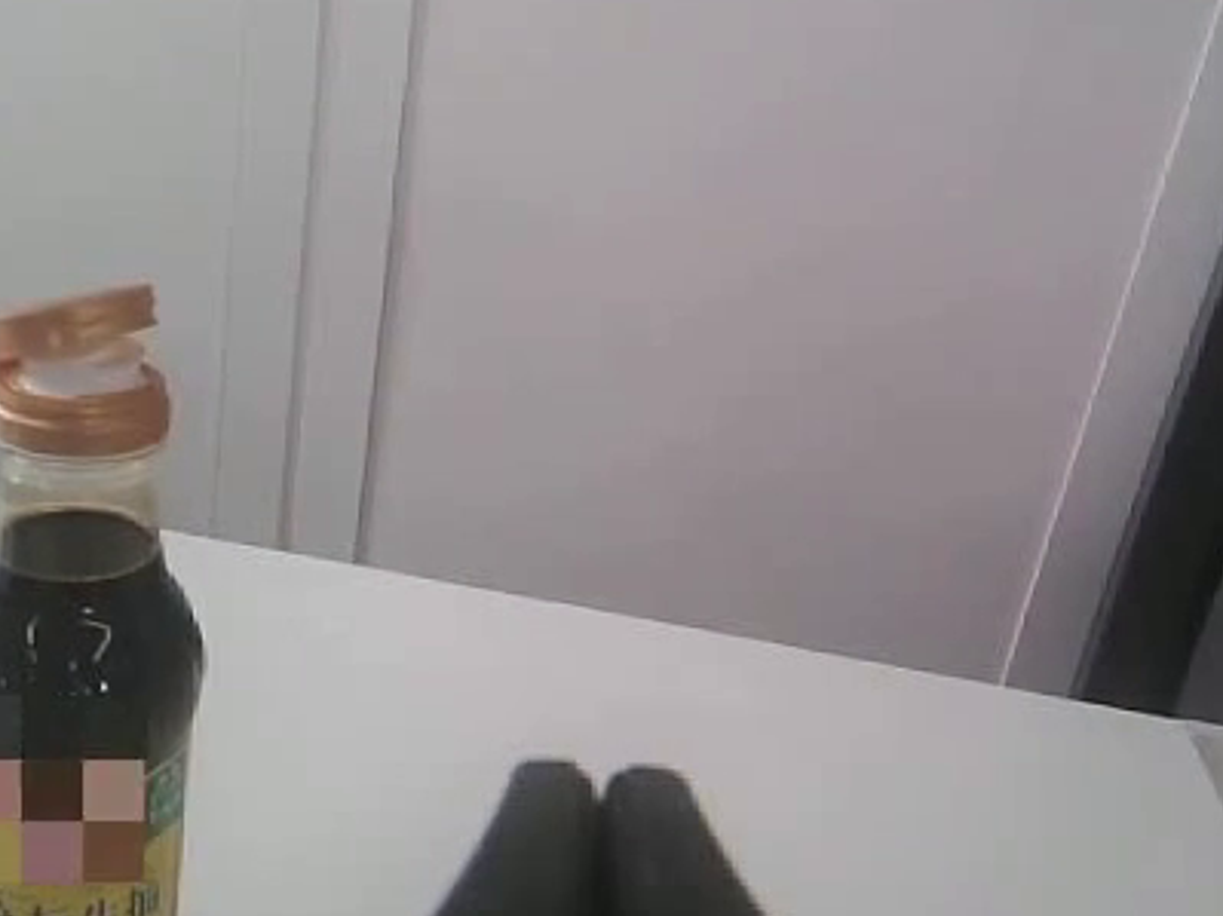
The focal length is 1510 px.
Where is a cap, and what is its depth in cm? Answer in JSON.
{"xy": [72, 387], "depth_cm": 34.9}
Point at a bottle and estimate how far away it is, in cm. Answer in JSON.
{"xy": [65, 672], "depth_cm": 36.5}
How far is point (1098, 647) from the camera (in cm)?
123.5
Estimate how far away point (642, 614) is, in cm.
128.7
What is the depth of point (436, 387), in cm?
121.5
